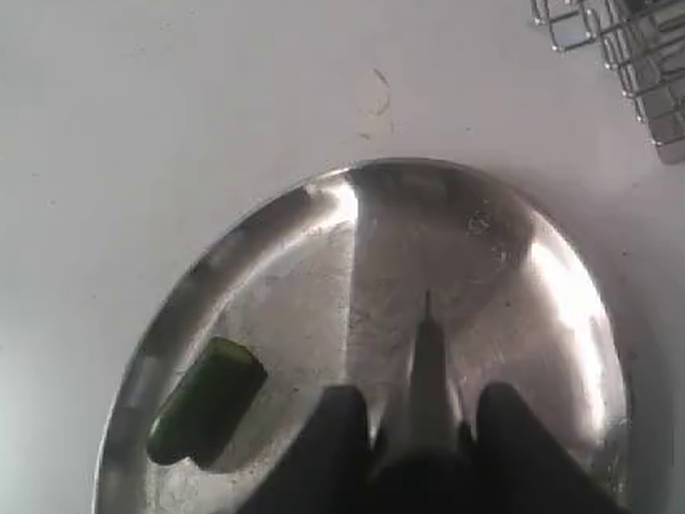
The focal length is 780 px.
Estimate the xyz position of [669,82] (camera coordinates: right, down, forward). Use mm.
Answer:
(146, -78, 344)

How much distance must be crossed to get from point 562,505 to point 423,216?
11.88 inches

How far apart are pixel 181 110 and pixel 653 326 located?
35.3 centimetres

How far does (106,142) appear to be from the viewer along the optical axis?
1.867ft

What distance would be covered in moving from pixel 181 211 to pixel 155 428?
0.531ft

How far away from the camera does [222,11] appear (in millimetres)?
572

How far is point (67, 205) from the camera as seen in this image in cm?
55.7

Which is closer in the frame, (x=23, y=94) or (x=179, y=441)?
(x=179, y=441)

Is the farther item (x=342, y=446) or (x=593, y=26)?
(x=593, y=26)

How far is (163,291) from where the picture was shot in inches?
18.38

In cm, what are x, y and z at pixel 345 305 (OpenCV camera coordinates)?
(0.2, 2.4, 38.2)

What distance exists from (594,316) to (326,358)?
129 millimetres

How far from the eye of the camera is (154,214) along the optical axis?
1.653 feet

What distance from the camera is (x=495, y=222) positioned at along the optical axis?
0.35 m

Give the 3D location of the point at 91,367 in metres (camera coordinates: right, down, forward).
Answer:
(-0.143, 0.064, 0.467)

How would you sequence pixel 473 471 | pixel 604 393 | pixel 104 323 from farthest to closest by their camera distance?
pixel 104 323 → pixel 604 393 → pixel 473 471

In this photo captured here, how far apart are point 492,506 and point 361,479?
0.057 feet

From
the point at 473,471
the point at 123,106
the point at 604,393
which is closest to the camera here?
the point at 473,471

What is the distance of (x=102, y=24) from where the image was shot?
64.9 centimetres

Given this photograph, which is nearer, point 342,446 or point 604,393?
point 342,446

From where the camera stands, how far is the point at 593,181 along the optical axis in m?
0.35

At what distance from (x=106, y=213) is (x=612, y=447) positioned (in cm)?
36.4

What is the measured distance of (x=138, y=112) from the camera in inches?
22.34
